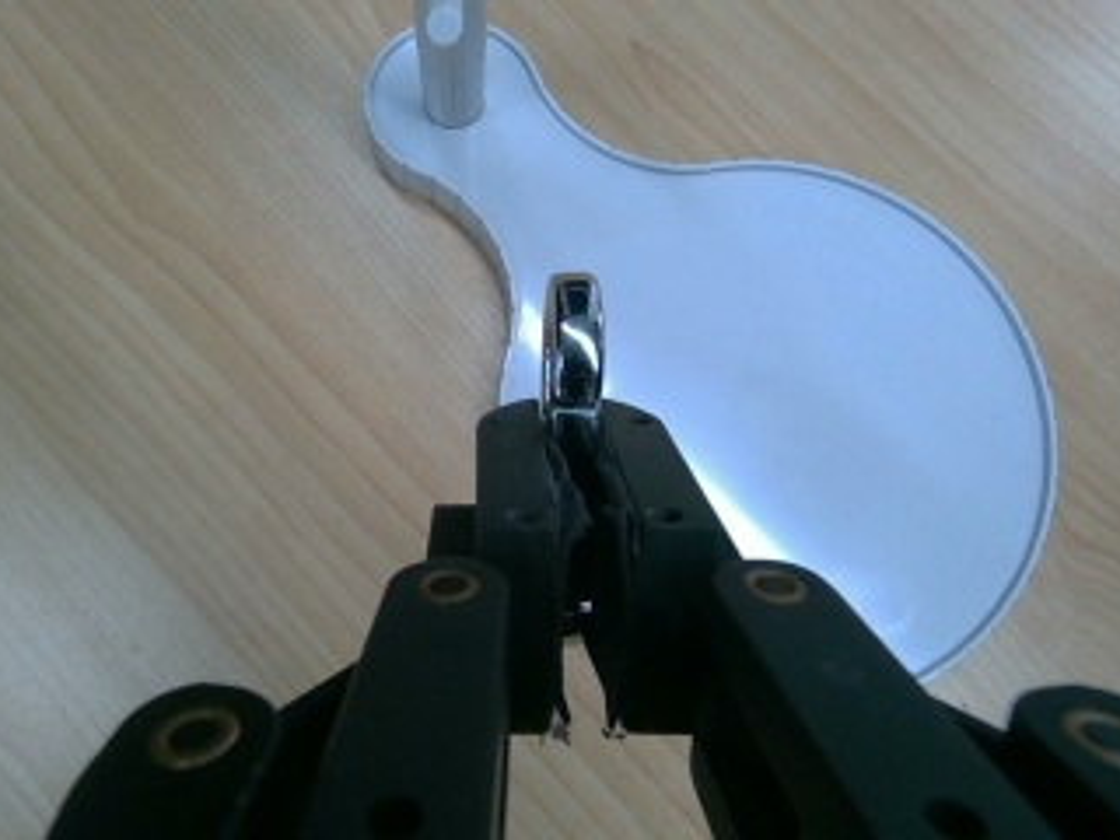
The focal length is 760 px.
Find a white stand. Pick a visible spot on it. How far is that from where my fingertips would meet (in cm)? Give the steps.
Where the fingertips would meet: pixel (558, 477), depth ~ 11.2 cm
White stand: pixel (824, 348), depth ~ 23.6 cm
Forward = object depth - fingertip depth = 23.6 - 11.2 = 12.4 cm
Right of the fingertips ~ 9.3 cm
Down from the fingertips ~ -3.1 cm
Distance = sqrt(forward**2 + right**2 + down**2) = sqrt(12.4**2 + 9.3**2 + (-3.1)**2) = 15.8 cm
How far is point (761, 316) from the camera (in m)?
0.237
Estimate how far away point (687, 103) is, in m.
0.263
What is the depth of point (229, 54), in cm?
26.3
